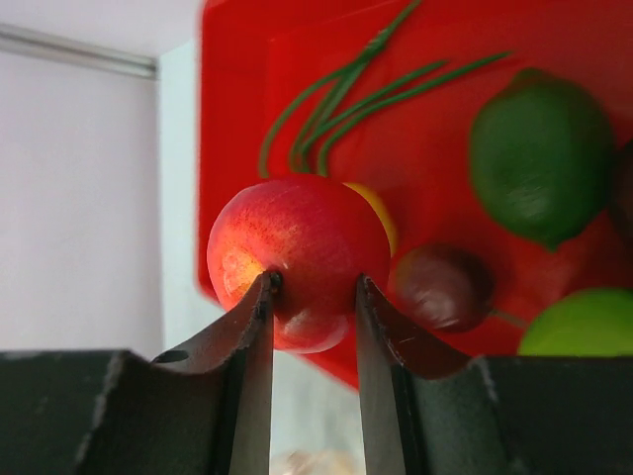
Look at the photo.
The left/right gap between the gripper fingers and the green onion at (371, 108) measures 4.4 cm to the right.
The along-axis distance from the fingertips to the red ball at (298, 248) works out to 0.6 cm.
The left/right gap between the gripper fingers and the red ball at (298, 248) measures 0.7 cm to the left.
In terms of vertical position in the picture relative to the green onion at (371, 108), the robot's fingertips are further down.
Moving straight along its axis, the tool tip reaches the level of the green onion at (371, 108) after 20.5 cm.
